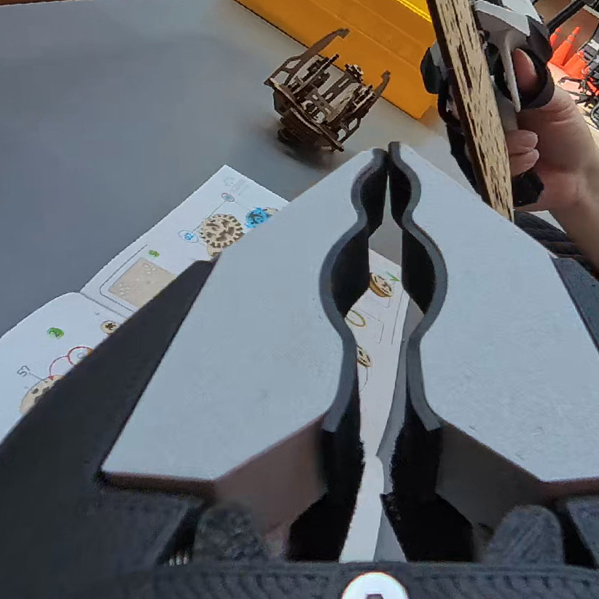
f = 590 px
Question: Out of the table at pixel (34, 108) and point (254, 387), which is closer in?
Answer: Pretty sure it's point (254, 387).

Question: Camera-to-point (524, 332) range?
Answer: It's roughly 0.080 m from the lens.

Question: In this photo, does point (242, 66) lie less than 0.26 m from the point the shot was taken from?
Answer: No.

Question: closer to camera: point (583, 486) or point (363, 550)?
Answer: The nearer one is point (583, 486).

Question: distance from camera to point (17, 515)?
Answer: Roughly 0.071 m.

